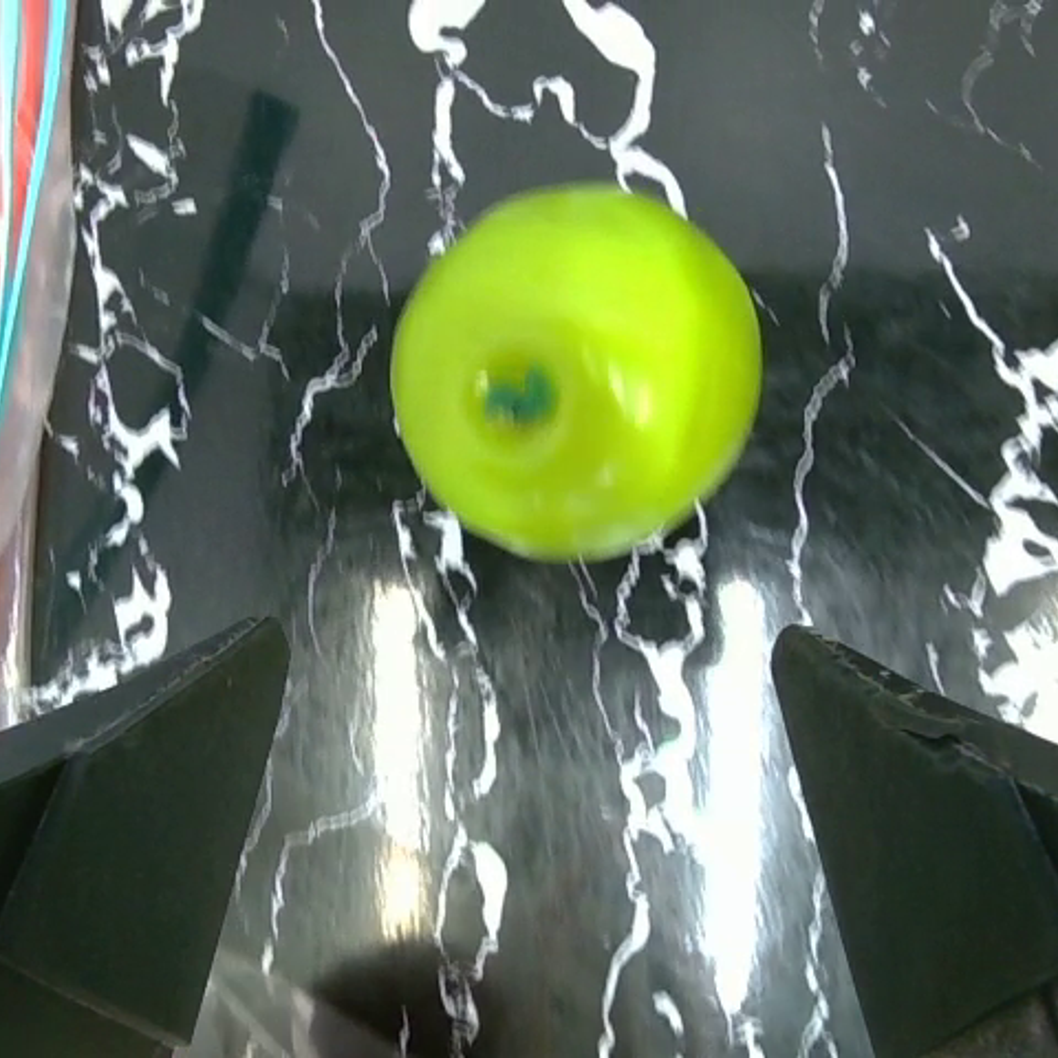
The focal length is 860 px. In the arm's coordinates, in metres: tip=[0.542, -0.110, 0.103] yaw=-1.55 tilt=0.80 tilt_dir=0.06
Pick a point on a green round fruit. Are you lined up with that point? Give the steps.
Green round fruit: pixel (578, 351)
Where the gripper would land if lowered vertically: (545, 587)
Gap right in the picture ≈ 0.008 m
Gap up in the picture ≈ 0.053 m
Picture right, in the arm's axes = (cos(yaw), sin(yaw)) = (cos(-1.55), sin(-1.55)) = (0.021, -1.000)
Picture up, in the arm's axes = (-sin(yaw), cos(yaw)) = (1.000, 0.021)
Move = gap right × picture right + gap up × picture up = 0.008 × (0.021, -1.000) + 0.053 × (1.000, 0.021) = (0.053, -0.007) m
Goal = tip + move = (0.542, -0.110) + (0.053, -0.007) = (0.595, -0.117) m
Distance to move = √(0.053² + (-0.007)²) = 0.053 m
Lined up (within 0.02 m)? 0.053 ≥ 0.02, so no
